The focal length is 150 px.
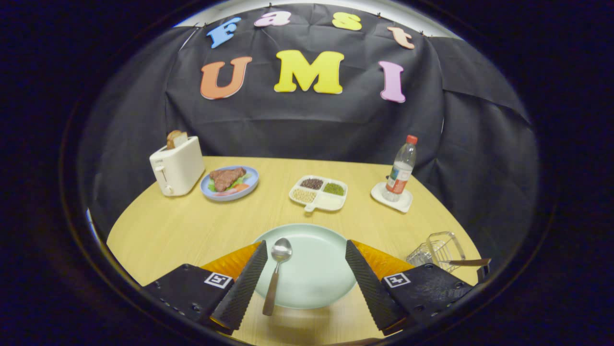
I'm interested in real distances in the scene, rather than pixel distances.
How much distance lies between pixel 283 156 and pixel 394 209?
24.34 inches

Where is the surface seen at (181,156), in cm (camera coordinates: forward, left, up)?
(32.3, 37.8, 6.6)

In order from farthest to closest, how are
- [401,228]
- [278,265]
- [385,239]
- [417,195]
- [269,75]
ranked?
1. [269,75]
2. [417,195]
3. [401,228]
4. [385,239]
5. [278,265]

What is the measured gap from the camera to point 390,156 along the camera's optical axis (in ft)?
2.786

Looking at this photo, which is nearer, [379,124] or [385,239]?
[385,239]

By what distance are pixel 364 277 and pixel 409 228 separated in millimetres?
333

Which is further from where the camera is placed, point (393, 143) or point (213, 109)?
point (393, 143)

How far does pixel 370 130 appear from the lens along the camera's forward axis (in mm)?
775

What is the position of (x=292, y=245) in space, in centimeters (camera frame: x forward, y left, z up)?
(27.5, 3.7, -15.4)

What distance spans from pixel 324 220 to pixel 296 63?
0.811m

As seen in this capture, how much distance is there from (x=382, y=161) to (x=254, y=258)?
916 mm

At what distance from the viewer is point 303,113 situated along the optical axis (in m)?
0.714

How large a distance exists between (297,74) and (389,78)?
1.676ft

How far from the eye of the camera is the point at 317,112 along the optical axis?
717 millimetres

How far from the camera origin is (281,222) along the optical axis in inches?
13.47

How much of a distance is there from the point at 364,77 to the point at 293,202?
0.794 metres

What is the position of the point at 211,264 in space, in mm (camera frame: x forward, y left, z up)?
(79, 76, -76)

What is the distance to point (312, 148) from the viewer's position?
0.806 meters

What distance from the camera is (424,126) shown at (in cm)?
70.8

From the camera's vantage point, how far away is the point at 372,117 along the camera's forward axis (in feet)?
2.418

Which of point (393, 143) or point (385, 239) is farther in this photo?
point (393, 143)

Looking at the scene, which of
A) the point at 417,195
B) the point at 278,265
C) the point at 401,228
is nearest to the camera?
the point at 278,265

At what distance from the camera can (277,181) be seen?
51.6 centimetres
